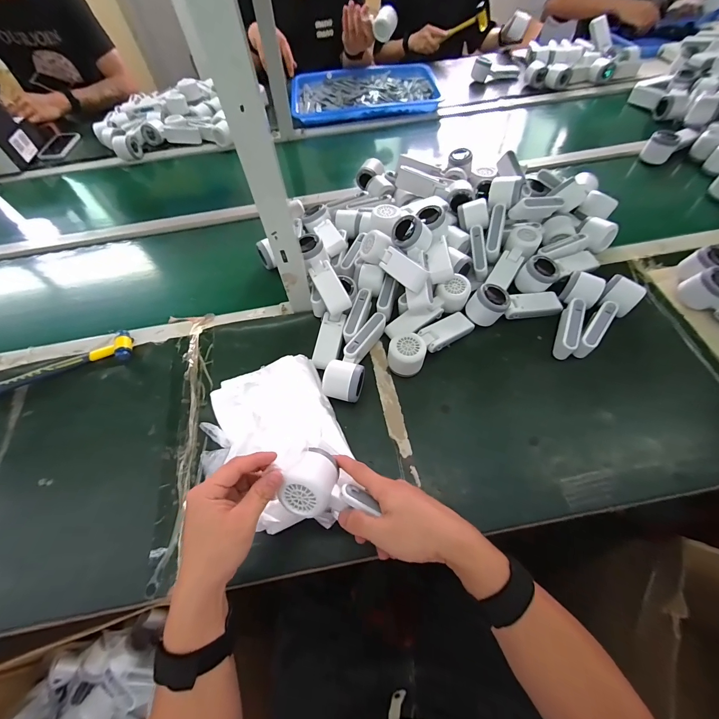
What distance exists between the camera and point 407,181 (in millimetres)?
704

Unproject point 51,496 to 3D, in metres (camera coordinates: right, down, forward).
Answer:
(-0.449, 0.199, 0.475)

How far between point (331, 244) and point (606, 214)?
55.0cm

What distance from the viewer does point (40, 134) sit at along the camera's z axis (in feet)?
3.276

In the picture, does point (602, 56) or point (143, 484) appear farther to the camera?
point (602, 56)

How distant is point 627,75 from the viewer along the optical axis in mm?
1029

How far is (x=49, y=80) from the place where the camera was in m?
1.138

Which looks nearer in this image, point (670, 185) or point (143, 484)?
point (143, 484)

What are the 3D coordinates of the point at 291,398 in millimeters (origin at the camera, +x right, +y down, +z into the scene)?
(-101, 57, 486)

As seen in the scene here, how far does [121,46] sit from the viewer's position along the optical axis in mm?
1852

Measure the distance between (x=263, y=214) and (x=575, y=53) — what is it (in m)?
1.328

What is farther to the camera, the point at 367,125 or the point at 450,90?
the point at 450,90

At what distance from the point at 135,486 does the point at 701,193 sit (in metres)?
1.310

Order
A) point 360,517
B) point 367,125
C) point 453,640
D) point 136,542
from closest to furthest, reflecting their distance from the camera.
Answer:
point 360,517
point 136,542
point 453,640
point 367,125

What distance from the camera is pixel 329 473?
1.194 feet

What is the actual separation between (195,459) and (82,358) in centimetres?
30.1

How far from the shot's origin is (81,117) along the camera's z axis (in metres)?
1.095

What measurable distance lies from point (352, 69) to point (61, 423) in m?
1.366

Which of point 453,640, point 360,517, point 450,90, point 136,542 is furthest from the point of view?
point 450,90

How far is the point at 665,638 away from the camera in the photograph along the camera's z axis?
47.9 centimetres

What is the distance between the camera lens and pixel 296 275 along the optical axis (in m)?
0.537

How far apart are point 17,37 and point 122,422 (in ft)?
4.764

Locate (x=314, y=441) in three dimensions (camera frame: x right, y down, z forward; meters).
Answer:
(-0.056, 0.101, 0.406)
